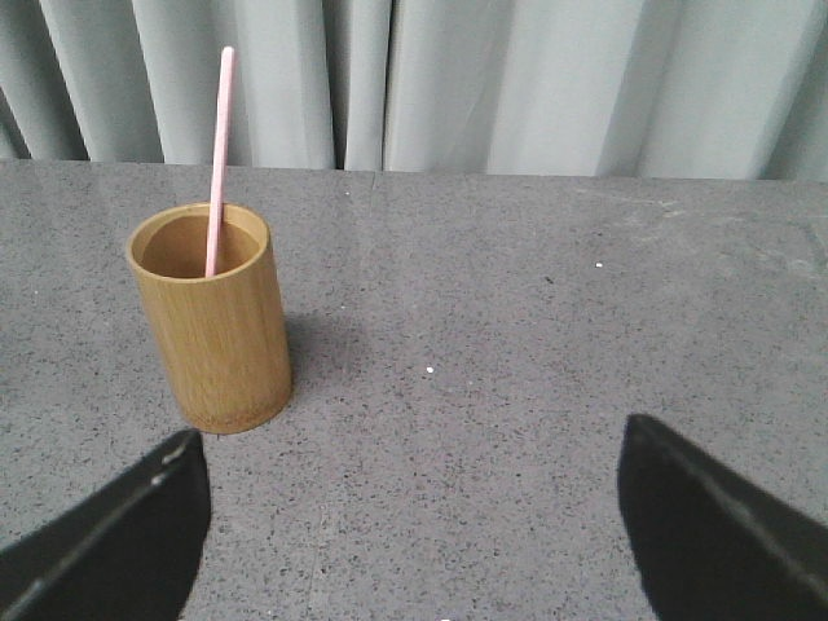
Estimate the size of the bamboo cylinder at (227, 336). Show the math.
Physical size ≈ 14.7 cm
Endpoints: (186, 206), (255, 425)
Size in the image = sqrt((255 - 186)^2 + (425 - 206)^2) = 230 px
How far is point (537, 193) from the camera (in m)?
0.670
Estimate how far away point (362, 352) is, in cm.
48.1
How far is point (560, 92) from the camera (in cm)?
66.4
